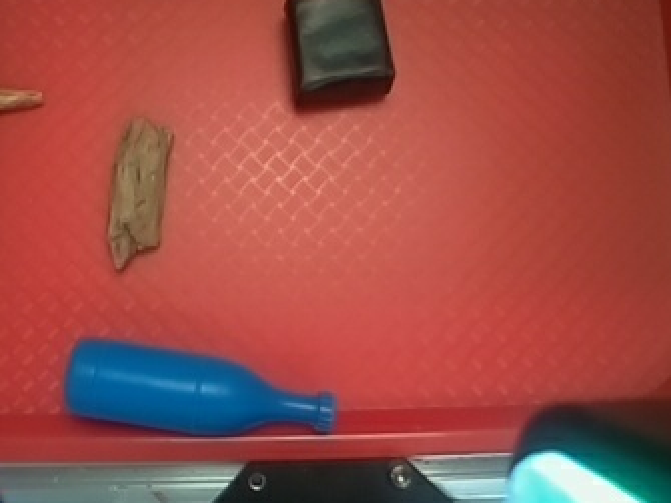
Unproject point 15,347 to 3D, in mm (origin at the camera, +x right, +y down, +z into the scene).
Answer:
(-140, 42, 275)

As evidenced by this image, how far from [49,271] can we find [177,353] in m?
0.070

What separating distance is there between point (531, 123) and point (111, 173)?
0.193 meters

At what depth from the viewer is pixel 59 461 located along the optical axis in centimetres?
26.4

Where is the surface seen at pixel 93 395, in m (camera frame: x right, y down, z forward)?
(-0.097, 0.058, 0.257)

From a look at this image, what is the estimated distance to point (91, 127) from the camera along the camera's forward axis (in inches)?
11.42

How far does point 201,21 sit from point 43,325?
6.12 inches

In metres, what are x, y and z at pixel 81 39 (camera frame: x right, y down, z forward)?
(-0.116, -0.098, 0.294)

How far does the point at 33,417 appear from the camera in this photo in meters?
0.271

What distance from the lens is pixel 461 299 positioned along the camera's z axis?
0.299m

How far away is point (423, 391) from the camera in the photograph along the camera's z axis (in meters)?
0.292

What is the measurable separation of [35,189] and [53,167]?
0.042ft

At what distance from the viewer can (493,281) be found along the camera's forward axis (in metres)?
0.301

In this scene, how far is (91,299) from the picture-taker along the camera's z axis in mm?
282

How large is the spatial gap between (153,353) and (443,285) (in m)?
0.130

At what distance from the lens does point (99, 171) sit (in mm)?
288

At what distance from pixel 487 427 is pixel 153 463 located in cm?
14.3

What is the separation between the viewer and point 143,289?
0.284m
